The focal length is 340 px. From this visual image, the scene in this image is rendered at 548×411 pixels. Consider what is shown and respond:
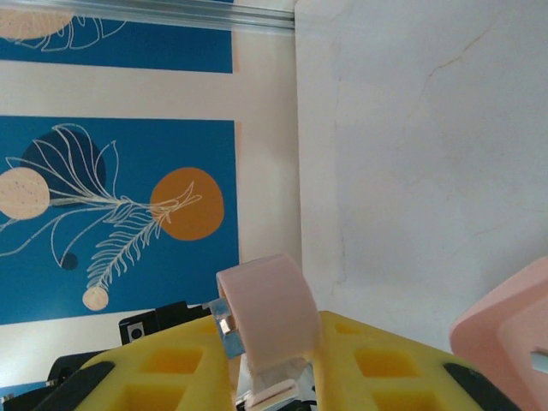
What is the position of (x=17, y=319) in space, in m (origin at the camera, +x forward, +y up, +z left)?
(0.662, -0.227, 0.506)

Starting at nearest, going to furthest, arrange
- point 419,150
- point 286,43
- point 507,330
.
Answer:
point 507,330
point 419,150
point 286,43

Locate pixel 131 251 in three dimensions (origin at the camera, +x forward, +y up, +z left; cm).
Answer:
(71.1, -9.7, 29.9)

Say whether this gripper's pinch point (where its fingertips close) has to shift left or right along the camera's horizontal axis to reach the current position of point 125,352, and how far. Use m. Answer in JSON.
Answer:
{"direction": "left", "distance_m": 0.031}

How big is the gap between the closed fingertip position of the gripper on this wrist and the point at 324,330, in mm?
20

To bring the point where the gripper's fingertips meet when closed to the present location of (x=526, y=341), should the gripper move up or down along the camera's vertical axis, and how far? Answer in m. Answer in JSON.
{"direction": "down", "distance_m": 0.068}

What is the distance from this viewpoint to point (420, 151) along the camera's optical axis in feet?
1.182

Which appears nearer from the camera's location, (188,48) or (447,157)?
(447,157)

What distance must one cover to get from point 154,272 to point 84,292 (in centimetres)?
14.3

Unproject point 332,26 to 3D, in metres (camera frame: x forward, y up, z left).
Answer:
(0.556, 0.298, -0.100)

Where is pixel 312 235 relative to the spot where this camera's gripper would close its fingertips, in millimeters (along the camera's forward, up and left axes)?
(585, -27, -80)

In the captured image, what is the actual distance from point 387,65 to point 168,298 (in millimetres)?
613

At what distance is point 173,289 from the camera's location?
732 millimetres

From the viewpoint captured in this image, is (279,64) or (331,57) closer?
(331,57)

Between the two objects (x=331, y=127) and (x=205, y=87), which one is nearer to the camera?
(x=331, y=127)

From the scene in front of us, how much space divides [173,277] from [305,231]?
11.96 inches

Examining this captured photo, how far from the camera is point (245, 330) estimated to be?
0.068 metres

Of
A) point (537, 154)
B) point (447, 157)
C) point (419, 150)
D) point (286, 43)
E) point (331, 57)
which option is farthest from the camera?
point (286, 43)

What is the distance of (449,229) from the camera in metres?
0.325

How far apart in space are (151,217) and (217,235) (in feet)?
0.476

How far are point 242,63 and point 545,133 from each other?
26.20 inches

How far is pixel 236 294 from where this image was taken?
0.071 meters

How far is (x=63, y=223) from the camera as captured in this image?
68.0cm

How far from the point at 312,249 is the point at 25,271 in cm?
57.6

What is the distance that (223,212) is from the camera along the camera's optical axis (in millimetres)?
762

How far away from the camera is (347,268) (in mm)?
536

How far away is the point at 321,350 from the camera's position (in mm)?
74
